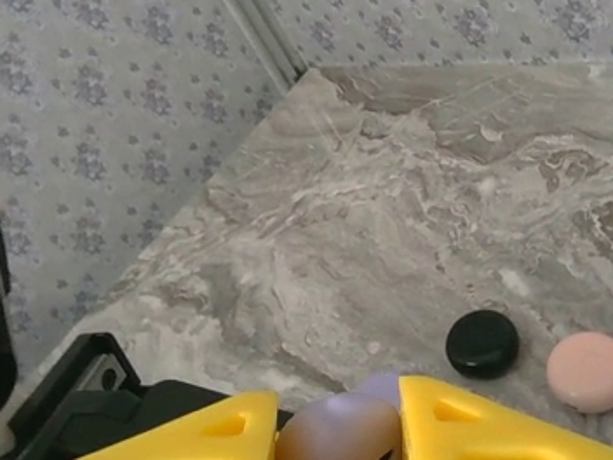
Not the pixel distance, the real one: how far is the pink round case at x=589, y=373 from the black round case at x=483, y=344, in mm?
The distance is about 71 millimeters.
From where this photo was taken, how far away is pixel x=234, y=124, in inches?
About 36.1 inches from the camera.
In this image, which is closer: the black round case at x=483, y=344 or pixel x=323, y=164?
The black round case at x=483, y=344 is closer.
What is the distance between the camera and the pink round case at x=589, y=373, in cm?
39.8 centimeters, roughly.
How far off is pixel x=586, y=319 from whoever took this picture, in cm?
Looks like 44.4 centimeters.
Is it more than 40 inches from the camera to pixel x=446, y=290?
no
